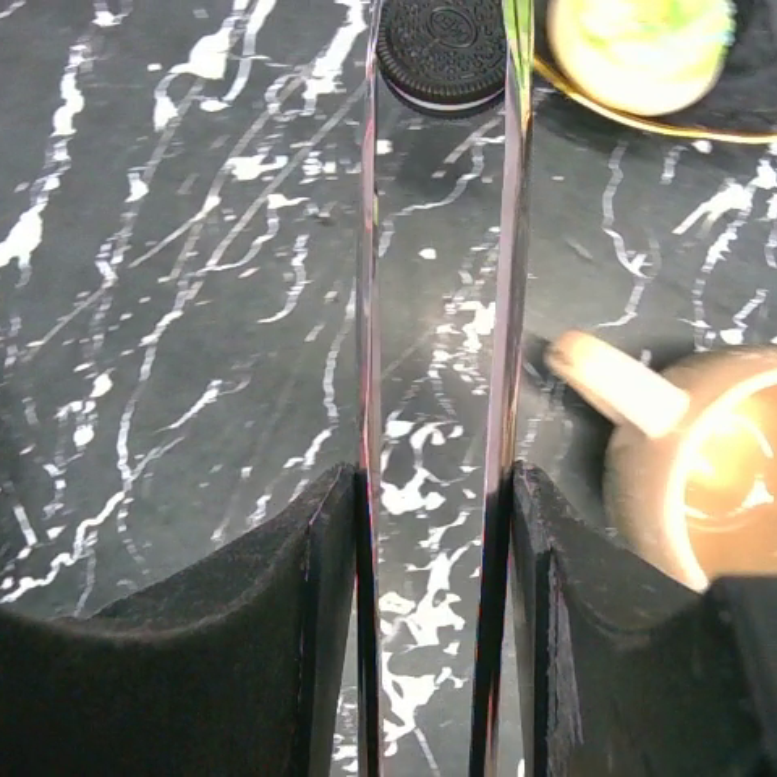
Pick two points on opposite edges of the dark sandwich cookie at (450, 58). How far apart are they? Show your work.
Actual size ≈ 3.1 cm
Opposite edges: (377, 58), (504, 58)
Size in pixels = 504 - 377 = 127 px
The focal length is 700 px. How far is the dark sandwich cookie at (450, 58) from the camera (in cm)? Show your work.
Distance = focal length · actual size / size in pixels = 700 · 3.1 / 127 = 17.1 cm
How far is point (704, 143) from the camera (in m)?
0.298
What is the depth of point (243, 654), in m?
0.069
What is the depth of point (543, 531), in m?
0.102
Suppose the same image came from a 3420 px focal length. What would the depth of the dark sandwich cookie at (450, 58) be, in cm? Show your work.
Distance = focal length · actual size / size in pixels = 3420 · 3.1 / 127 = 83.5 cm
